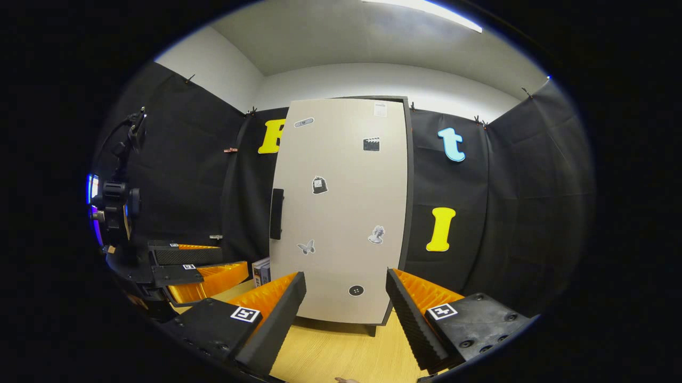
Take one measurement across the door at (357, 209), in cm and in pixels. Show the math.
Physical size ≈ 32.0 cm
Endpoints: (281, 205), (411, 212)
Size in the image = √((411 − 281)² + (212 − 205)²) = 130 px
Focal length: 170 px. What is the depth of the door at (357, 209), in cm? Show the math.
Distance from the camera = focal length × physical size / size in the image = 170 × 32.0 / 130 = 41.8 cm
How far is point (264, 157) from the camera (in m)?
1.028
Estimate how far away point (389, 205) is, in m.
0.381
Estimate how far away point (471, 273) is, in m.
0.707
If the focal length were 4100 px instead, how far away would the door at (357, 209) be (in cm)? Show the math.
Distance from the camera = focal length × physical size / size in the image = 4100 × 32.0 / 130 = 1009.2 cm
